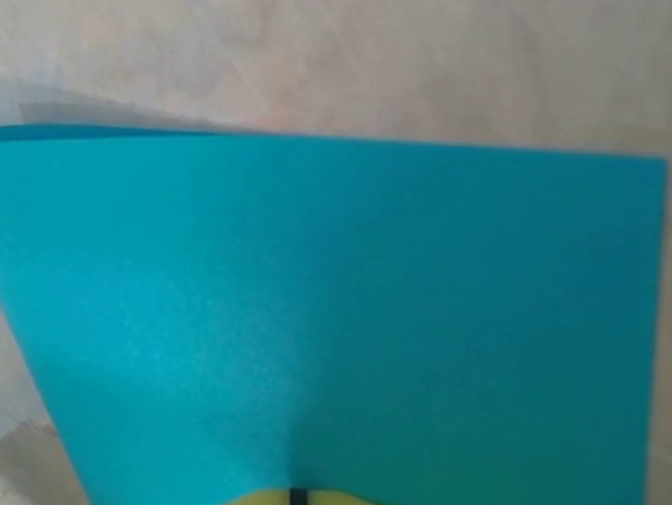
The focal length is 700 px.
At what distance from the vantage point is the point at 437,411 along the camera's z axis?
0.236 ft

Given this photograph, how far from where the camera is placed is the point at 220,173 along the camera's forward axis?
0.243ft

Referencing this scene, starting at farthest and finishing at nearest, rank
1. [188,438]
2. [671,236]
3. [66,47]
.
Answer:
[188,438]
[66,47]
[671,236]

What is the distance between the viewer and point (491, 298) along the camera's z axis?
2.44 inches

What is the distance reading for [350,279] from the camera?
2.77 inches

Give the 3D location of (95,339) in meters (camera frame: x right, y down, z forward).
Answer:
(-0.037, 0.014, 0.106)

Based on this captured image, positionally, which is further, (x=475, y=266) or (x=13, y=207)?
(x=13, y=207)

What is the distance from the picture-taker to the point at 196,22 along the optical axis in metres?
0.068

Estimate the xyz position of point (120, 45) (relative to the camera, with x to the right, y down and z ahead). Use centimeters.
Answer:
(-2.4, -2.3, 7.6)

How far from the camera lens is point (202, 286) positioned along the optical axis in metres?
0.085

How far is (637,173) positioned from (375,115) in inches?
0.85

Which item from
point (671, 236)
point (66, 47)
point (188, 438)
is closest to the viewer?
point (671, 236)

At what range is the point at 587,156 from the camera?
0.169ft

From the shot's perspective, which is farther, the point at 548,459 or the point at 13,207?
the point at 13,207

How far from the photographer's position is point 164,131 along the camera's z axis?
77 millimetres

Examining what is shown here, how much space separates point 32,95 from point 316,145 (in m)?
0.048

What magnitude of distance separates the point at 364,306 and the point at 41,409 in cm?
9.7

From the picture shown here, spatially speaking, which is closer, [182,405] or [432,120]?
[432,120]

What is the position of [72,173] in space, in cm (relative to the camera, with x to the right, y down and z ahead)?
(-3.4, -1.0, 8.9)

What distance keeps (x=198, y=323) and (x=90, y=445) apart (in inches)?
2.10

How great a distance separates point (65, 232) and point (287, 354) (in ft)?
0.128

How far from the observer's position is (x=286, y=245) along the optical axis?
73 millimetres
